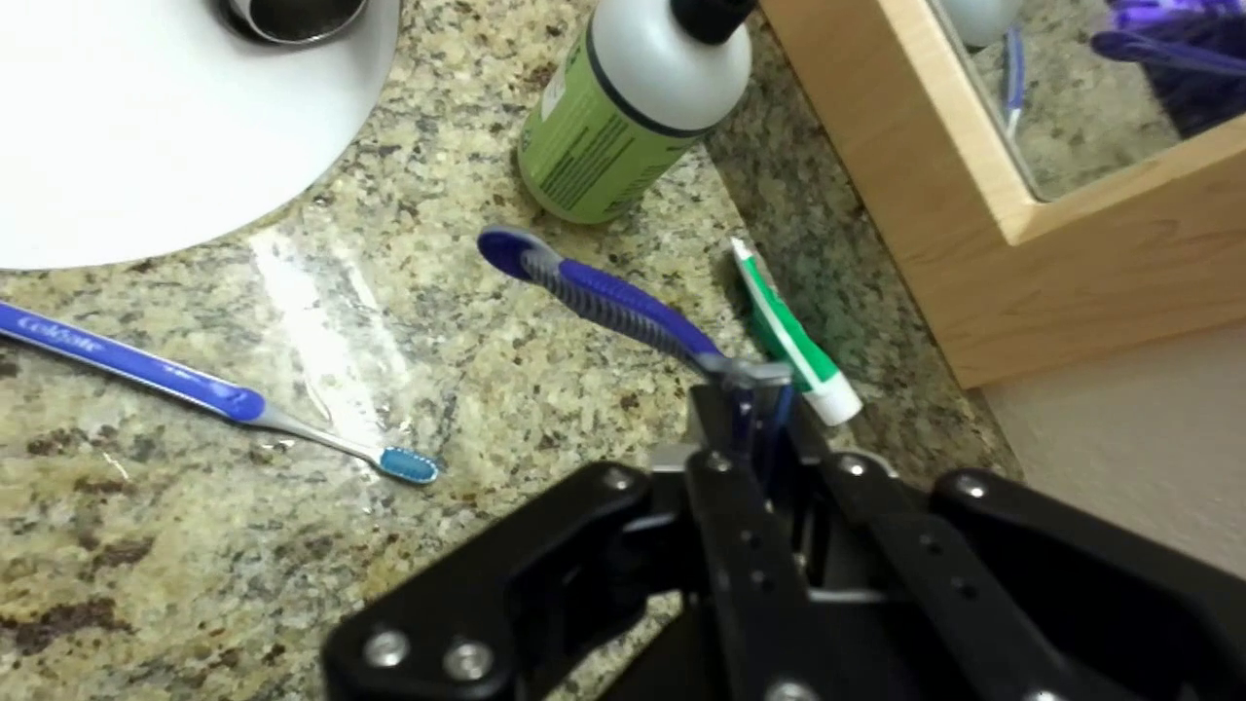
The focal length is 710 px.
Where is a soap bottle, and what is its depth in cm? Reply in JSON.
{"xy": [650, 76], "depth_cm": 27.0}
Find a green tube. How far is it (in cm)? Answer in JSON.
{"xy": [824, 386], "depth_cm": 41.1}
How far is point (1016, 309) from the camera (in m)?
0.33
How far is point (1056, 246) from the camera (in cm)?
30.3
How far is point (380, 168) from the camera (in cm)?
33.7
